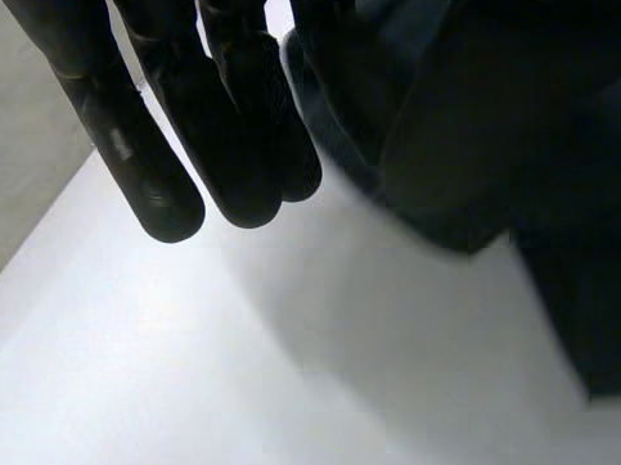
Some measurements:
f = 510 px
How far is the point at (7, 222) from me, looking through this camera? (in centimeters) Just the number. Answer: 51.2
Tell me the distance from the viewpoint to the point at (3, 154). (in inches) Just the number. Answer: 19.3
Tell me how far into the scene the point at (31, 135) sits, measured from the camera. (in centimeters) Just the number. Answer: 49.5
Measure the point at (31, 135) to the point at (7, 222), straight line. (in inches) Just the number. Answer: 3.7
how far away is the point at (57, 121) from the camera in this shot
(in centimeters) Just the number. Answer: 50.3
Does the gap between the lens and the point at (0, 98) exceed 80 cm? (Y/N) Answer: N
